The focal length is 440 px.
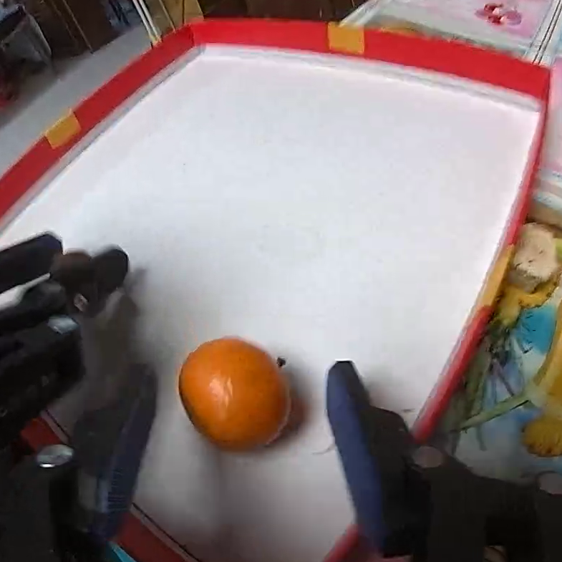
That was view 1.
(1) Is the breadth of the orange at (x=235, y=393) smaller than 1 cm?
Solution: no
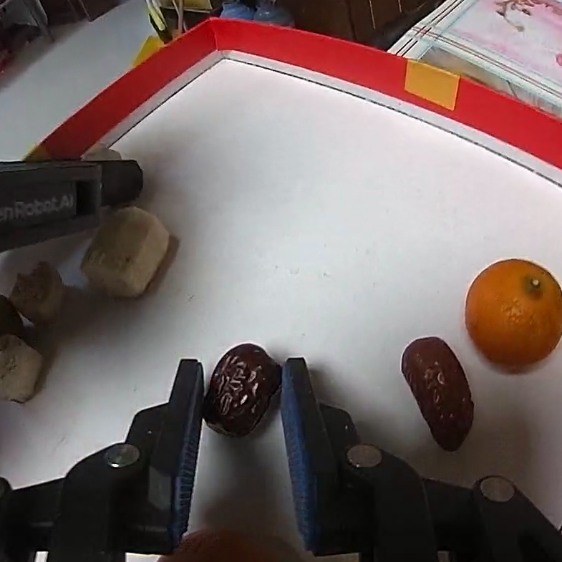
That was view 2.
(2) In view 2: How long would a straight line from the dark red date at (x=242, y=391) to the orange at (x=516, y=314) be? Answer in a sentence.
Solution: From the dark red date at (x=242, y=391) to the orange at (x=516, y=314) it is 7.7 cm.
